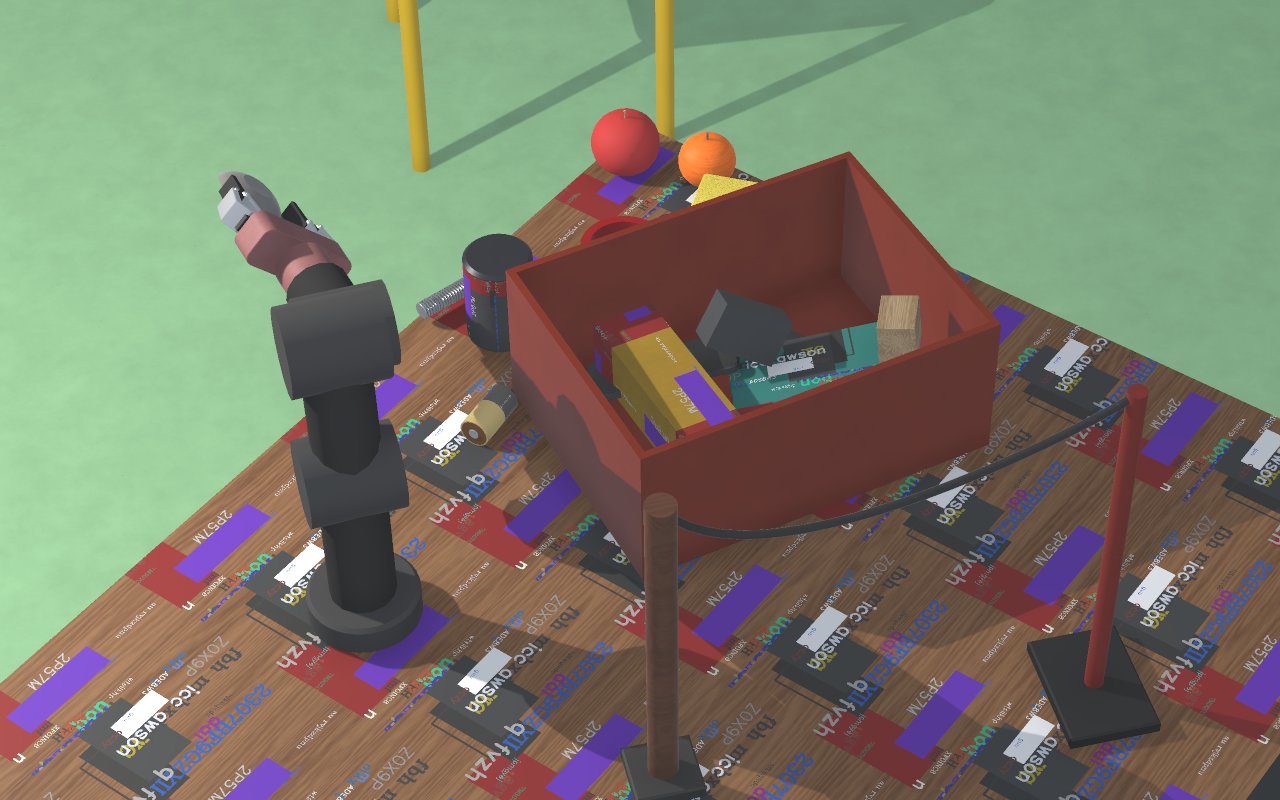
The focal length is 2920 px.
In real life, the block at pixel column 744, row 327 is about 0.1 meters long.
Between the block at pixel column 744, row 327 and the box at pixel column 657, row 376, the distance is 0.1 meters.
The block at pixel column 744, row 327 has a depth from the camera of 2.9 meters.
